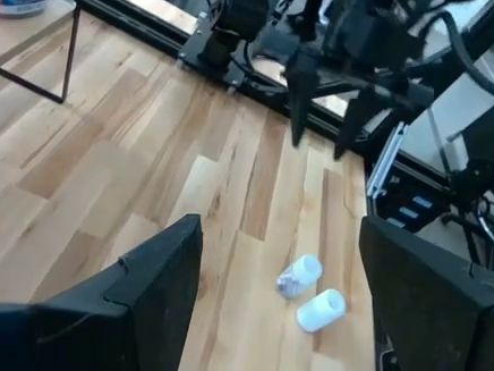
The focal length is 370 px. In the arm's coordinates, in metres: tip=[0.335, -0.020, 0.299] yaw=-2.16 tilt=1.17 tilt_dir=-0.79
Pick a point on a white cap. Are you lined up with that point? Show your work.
White cap: pixel (324, 309)
Going straight down, the gripper lands: below the image
Offset right in the image ≈ 0.202 m
Offset up in the image ≈ 0.119 m
Image right, in the arm's axes = (cos(yaw), sin(yaw)) = (cos(-2.16), sin(-2.16)) = (-0.556, -0.831)
Image up, in the arm's axes = (-sin(yaw), cos(yaw)) = (0.831, -0.556)
Move = offset right * image right + offset up * image up = 0.202 * (-0.556, -0.831) + 0.119 * (0.831, -0.556) = (-0.013, -0.234) m
New position = tip + move = (0.335, -0.020) + (-0.013, -0.234) = (0.322, -0.254) m
Length of the move = sqrt((-0.013)^2 + (-0.234)^2) = 0.234 m
Lined up (within 0.02 m)? 0.234 >= 0.02, so no
